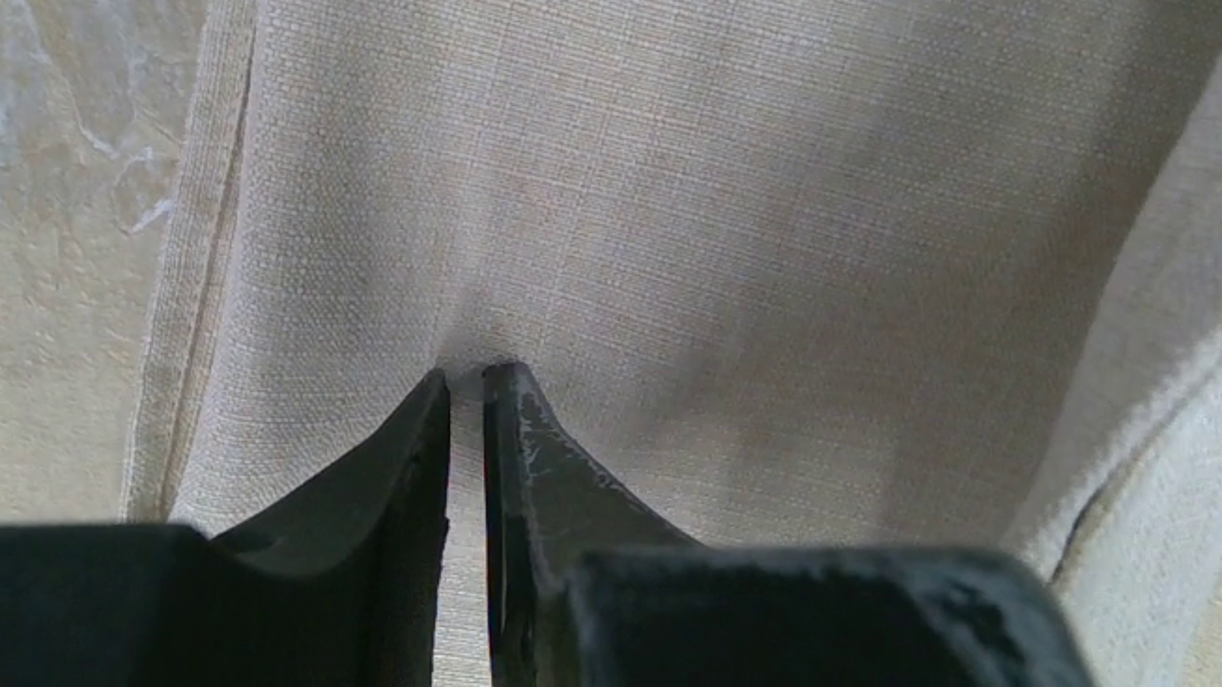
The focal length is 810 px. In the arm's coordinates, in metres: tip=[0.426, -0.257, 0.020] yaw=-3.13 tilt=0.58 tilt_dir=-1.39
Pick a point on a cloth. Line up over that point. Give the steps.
Cloth: at (722, 107)
Where the gripper would land: (480, 381)
Gap right in the image ≈ 0.042 m
Gap up in the image ≈ 0.051 m
Image right, in the arm's axes = (cos(yaw), sin(yaw)) = (cos(-3.13), sin(-3.13)) = (-1.000, -0.012)
Image up, in the arm's axes = (-sin(yaw), cos(yaw)) = (0.012, -1.000)
Move = gap right × image right + gap up × image up = 0.042 × (-1.000, -0.012) + 0.051 × (0.012, -1.000) = (-0.041, -0.052) m
New position = tip + move = (0.426, -0.257) + (-0.041, -0.052) = (0.385, -0.309) m
Length of the move = √((-0.041)² + (-0.052)²) = 0.066 m
Already lined up (within 0.02 m)? 0.066 ≥ 0.02, so no
